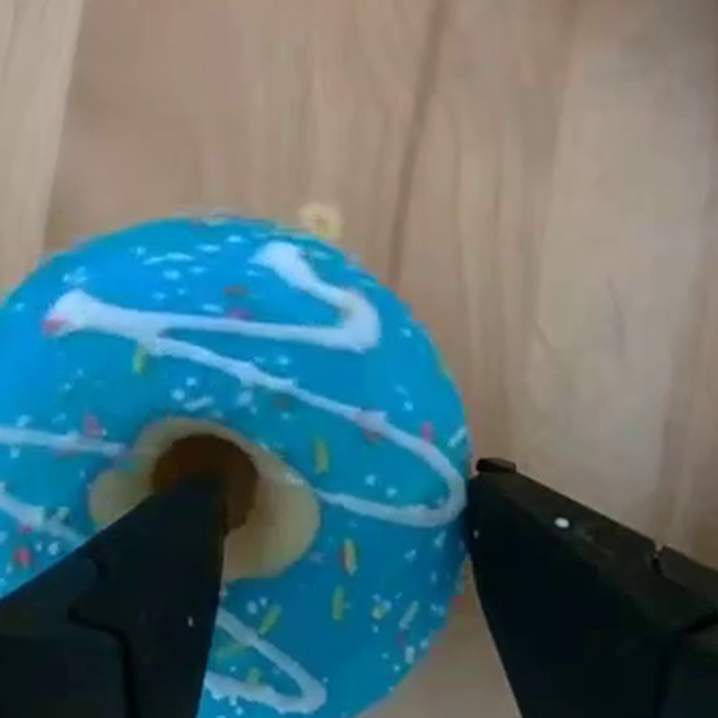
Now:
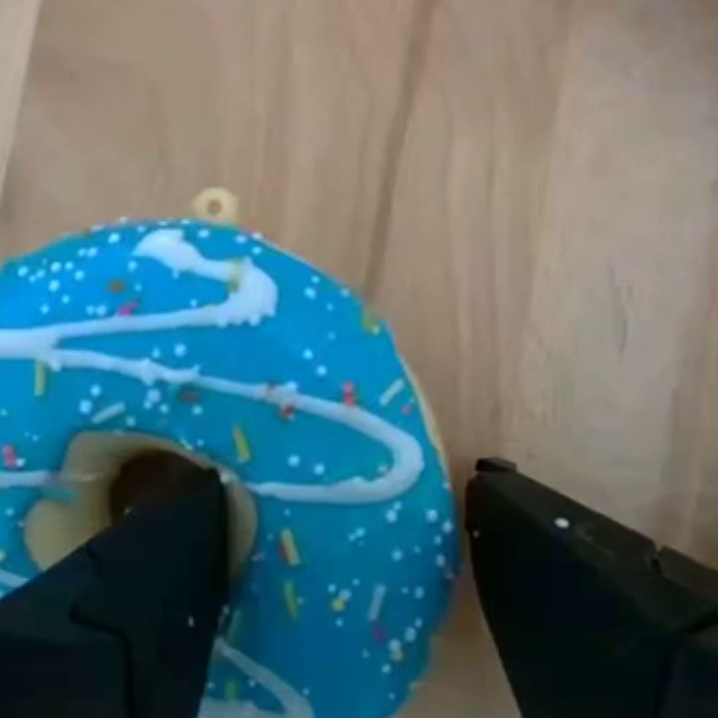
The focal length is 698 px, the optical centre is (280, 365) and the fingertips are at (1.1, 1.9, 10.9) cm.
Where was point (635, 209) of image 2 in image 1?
[633, 225]
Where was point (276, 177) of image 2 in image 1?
[300, 191]
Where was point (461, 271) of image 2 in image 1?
[471, 279]
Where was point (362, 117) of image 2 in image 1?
[378, 135]
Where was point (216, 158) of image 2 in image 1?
[244, 175]
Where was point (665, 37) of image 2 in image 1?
[662, 60]
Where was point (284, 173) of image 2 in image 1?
[308, 187]
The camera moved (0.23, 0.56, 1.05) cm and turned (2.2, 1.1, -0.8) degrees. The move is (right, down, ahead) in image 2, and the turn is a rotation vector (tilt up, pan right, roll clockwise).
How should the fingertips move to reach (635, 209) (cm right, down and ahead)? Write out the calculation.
Same point in image 1: (633, 225)
Lens distortion: small
Without the rotation = (633, 225) rotated by (-2.2, -1.1, 0.8) degrees = (616, 259)
Disparity in y = 259 - 209 = 50 px
Pixels from centre = 259 - 365 = -106 px
Depth = (focal length · move down - pixels from centre · move ahead) / disparity = (698 · 0.56 - (-106) · 1.05) / 50 = (390.88 - (-111.3)) / 50 = 502.18 / 50 = 10.0 cm
Right of the camera = (x - centre x) · depth / focal length = (635 - 280) · 10.0 / 698 = 5.1 cm
Down from the camera = (y - centre y) · depth / focal length = (209 - 365) · 10.0 / 698 = -2.2 cm
Offset = (right, down, depth) - fingertips = (5.1, -2.2, 10.0) - (1.1, 1.9, 10.9) = (4.0, -4.1, -0.9) cm
Between the fingers? no
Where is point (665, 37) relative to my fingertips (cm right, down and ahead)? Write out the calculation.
Same point in image 1: (662, 60)
Lens distortion: small
Without the rotation = (662, 60) rotated by (-2.2, -1.1, 0.8) degrees = (643, 99)
Disparity in y = 99 - 37 = 62 px
Pixels from centre = 99 - 365 = -266 px
Depth = (focal length · move down - pixels from centre · move ahead) / disparity = (698 · 0.56 - (-266) · 1.05) / 62 = (390.88 - (-279.3)) / 62 = 670.18 / 62 = 10.8 cm
Right of the camera = (x - centre x) · depth / focal length = (665 - 280) · 10.8 / 698 = 6.0 cm
Down from the camera = (y - centre y) · depth / focal length = (37 - 365) · 10.8 / 698 = -5.1 cm
Offset = (right, down, depth) - fingertips = (6.0, -5.1, 10.8) - (1.1, 1.9, 10.9) = (4.9, -7.0, -0.1) cm
Between the fingers? no
